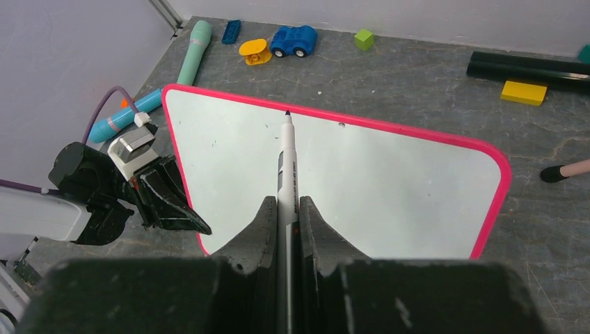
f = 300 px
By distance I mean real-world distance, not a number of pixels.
### Please give distance of the spot at pixel (79, 215) from the spot at pixel (408, 142).
452 mm

### Estimate the distance from the camera to the spot at pixel (202, 62).
708 mm

### is the spot at pixel (79, 215) more distant from the lens than the spot at pixel (110, 86)
no

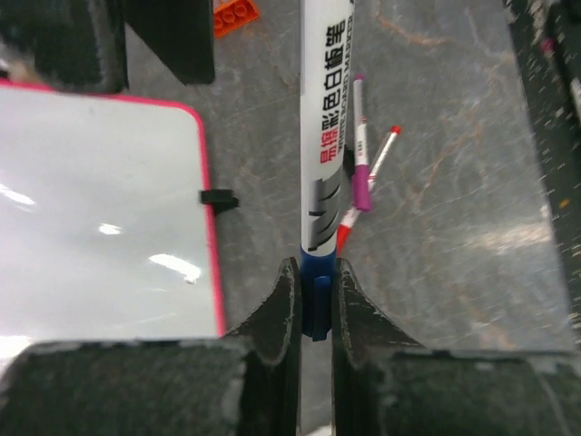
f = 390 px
### Please give distance of the spot at pixel (407, 264) from the spot at pixel (162, 270).
206 mm

### Estimate the distance from the camera to the spot at pixel (14, 100).
352 mm

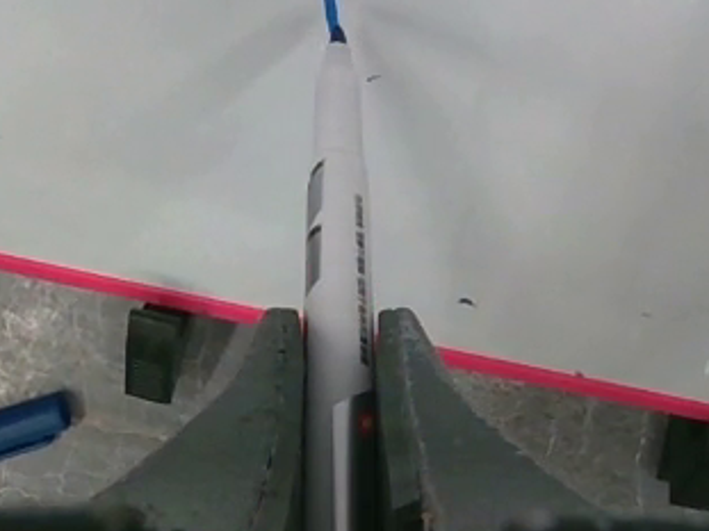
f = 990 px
### Please give distance of the spot at pixel (217, 507) from the spot at pixel (126, 299).
222 mm

### Estimate the distance from the camera to the spot at pixel (379, 327).
123 mm

